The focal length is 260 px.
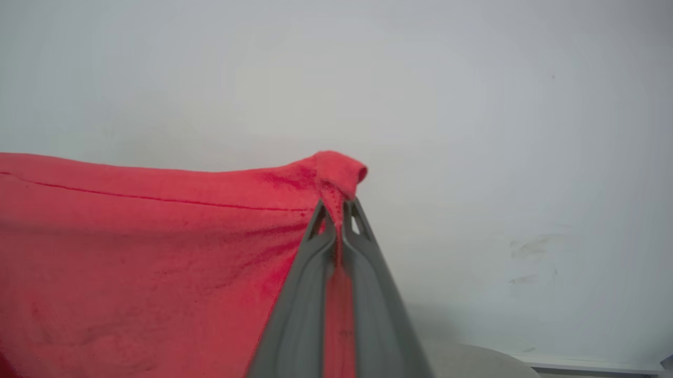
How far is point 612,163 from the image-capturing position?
0.370m

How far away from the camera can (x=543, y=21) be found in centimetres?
29.4

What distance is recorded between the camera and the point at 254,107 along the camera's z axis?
1.219ft

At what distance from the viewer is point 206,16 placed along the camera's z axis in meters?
0.328

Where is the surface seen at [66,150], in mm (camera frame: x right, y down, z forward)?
(-478, -62, 435)

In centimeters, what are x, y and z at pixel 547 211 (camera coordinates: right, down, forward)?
(35.9, 4.4, 42.3)

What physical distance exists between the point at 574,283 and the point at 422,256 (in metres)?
0.329

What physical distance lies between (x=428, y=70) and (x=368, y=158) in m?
0.145

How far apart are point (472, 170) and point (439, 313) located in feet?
1.246

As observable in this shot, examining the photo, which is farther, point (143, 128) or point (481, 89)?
point (143, 128)

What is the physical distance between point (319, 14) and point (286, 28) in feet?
0.145

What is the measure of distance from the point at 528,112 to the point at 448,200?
0.554 feet

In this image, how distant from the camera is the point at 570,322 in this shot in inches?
22.30

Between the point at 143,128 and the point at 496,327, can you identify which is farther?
the point at 496,327

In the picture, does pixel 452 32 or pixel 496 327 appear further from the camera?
pixel 496 327

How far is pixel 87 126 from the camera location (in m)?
0.406

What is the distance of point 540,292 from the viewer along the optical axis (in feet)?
1.738

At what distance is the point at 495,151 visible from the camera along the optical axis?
0.379m

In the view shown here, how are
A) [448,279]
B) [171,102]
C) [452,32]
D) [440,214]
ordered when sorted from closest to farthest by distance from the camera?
[452,32] < [171,102] < [440,214] < [448,279]

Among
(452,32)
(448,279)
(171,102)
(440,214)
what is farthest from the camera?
(448,279)

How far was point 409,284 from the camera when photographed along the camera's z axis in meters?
0.546

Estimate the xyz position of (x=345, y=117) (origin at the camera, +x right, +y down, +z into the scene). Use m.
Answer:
(0.015, -0.098, 0.370)

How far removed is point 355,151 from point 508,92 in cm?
22.0
